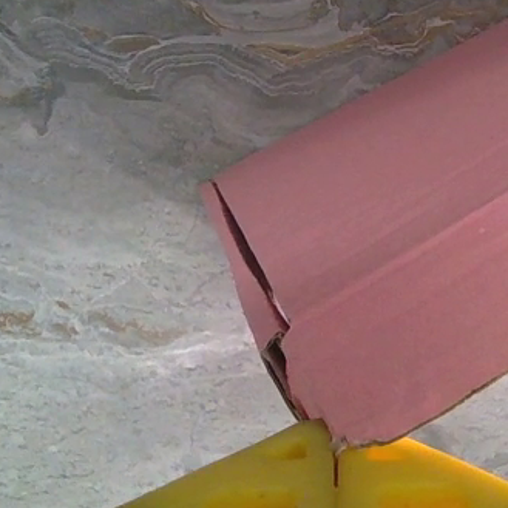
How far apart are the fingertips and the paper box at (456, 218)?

The paper box at (456, 218) is 4.2 cm away.

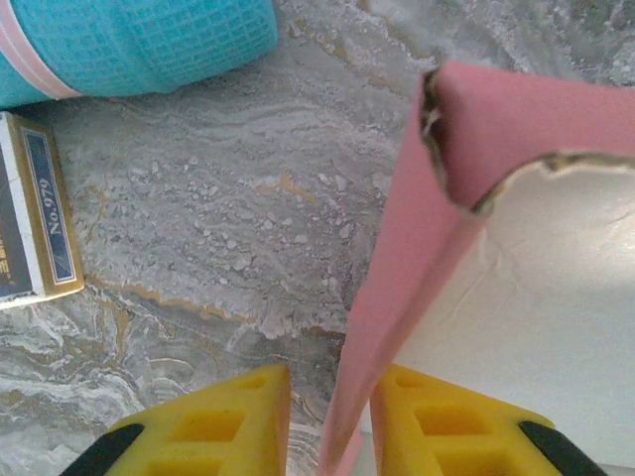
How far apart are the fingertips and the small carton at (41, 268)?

The small carton at (41, 268) is 9.7 cm away.

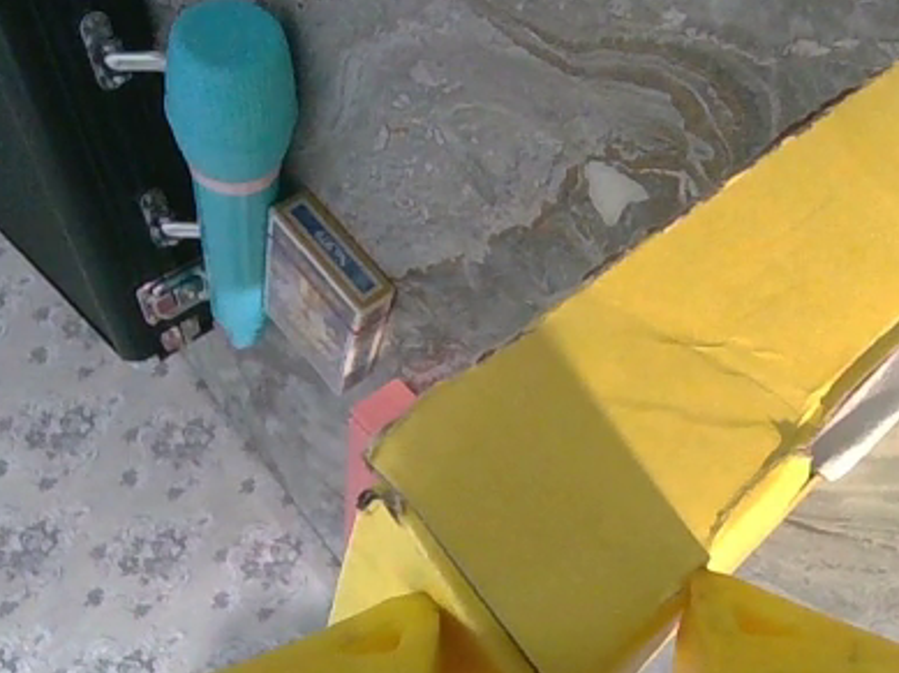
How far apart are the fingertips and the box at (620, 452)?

The box at (620, 452) is 2.0 cm away.

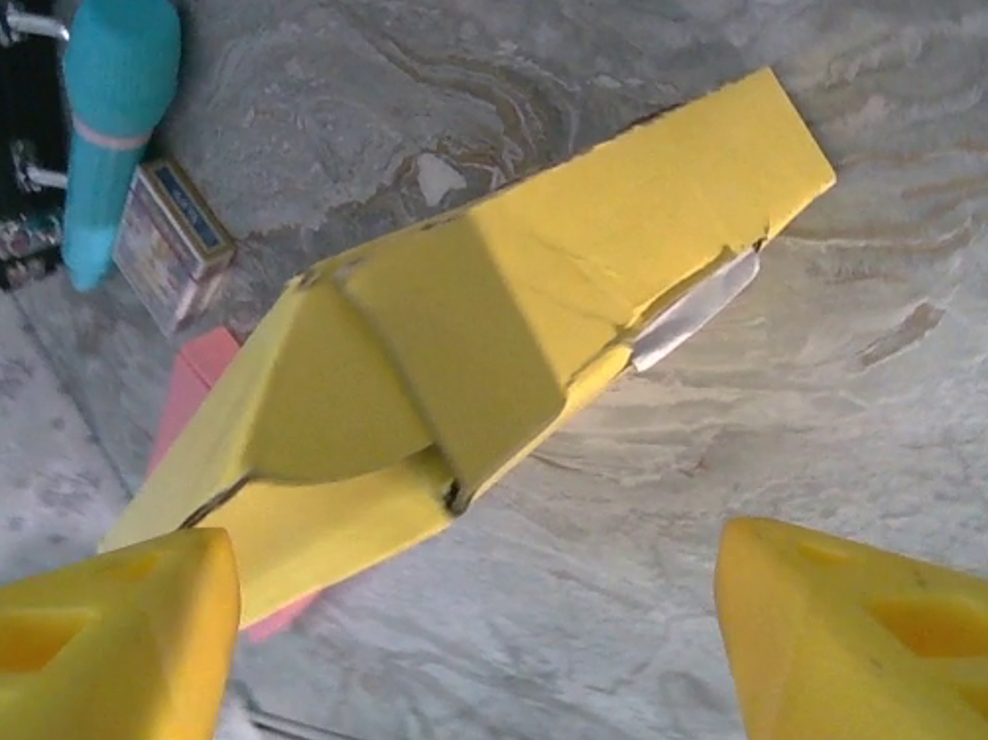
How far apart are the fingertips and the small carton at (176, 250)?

The small carton at (176, 250) is 31.9 cm away.

